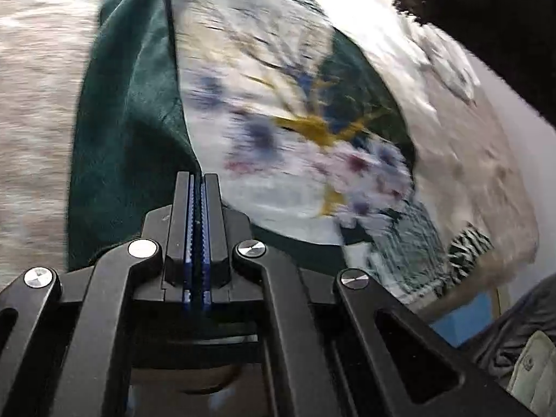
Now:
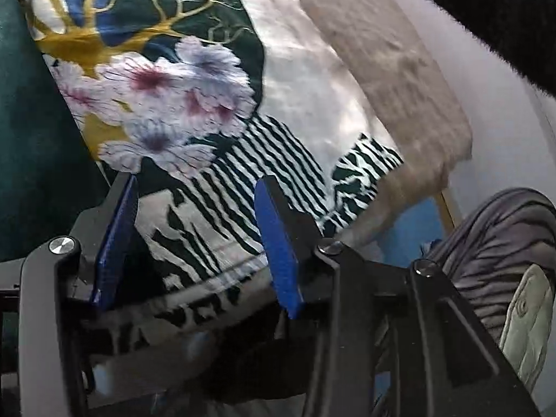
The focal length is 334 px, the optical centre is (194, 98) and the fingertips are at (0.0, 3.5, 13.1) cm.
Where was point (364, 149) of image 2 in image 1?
[470, 234]
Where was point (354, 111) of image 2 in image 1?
[465, 205]
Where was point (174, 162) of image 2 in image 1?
[369, 224]
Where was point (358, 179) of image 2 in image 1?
[463, 255]
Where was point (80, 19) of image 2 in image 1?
[312, 107]
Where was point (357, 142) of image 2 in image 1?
[465, 228]
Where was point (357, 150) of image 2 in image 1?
[464, 234]
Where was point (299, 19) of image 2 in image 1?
[435, 128]
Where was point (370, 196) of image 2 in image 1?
[469, 268]
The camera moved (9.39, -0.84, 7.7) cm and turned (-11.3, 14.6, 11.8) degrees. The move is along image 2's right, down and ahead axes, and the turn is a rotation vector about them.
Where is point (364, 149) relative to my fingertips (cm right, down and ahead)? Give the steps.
Same point in image 1: (470, 234)
Lens distortion: too large to triangulate
Depth ≈ 23.2 cm
Right of the camera ≈ 13.2 cm
Down from the camera ≈ 3.9 cm
From the fingertips = (right, down, depth) − fingertips = (13.2, 3.9, 23.2) − (0.0, 3.5, 13.1) = (13.2, 0.4, 10.1) cm
Would the fingertips close on that exact spot? no
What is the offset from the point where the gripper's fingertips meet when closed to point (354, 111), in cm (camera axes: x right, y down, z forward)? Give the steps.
Same point in image 1: (465, 205)
Lens distortion: too large to triangulate
Depth ≈ 26.0 cm
Right of the camera ≈ 13.6 cm
Down from the camera ≈ 1.0 cm
From the fingertips = (right, down, depth) − fingertips = (13.6, 1.0, 26.0) − (0.0, 3.5, 13.1) = (13.6, -2.5, 12.9) cm
Would the fingertips close on that exact spot? no
